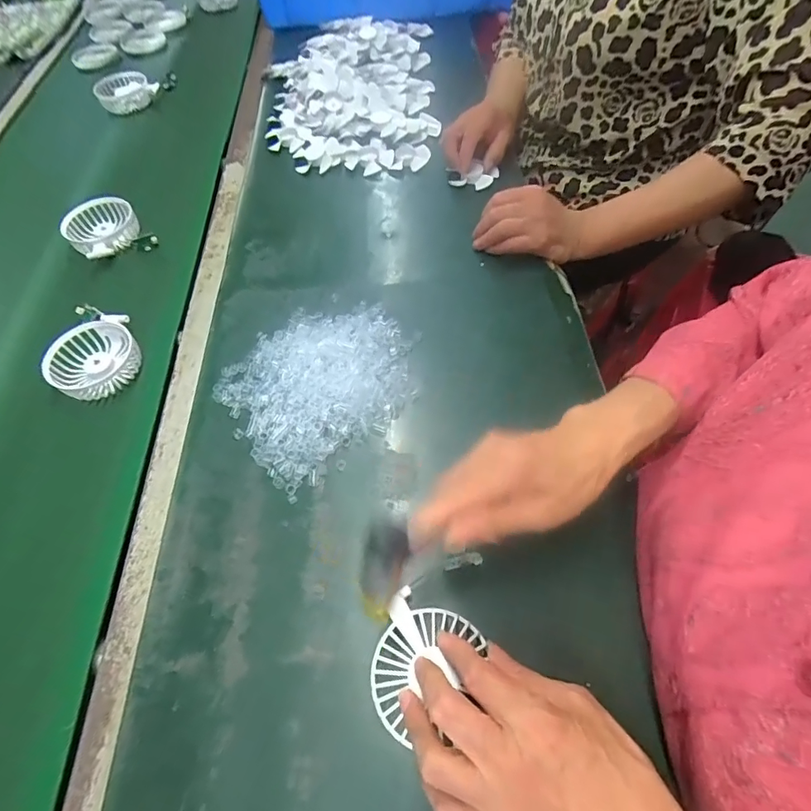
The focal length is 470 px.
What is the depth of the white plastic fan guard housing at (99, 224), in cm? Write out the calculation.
Endpoints: (59, 228), (140, 228)
Physical span ≈ 10.5 cm
Span in the image = 140 − 59 = 81 px
Depth = focal length × physical span ÷ span in the image = 470 × 10.5 ÷ 81 = 60.9 cm
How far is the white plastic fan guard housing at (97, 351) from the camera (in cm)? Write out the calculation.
Endpoints: (41, 359), (142, 358)
Physical span ≈ 10.8 cm
Span in the image = √((142 − 41)² + (359 − 358)²) = 101 px
Depth = focal length × physical span ÷ span in the image = 470 × 10.8 ÷ 101 = 50.3 cm
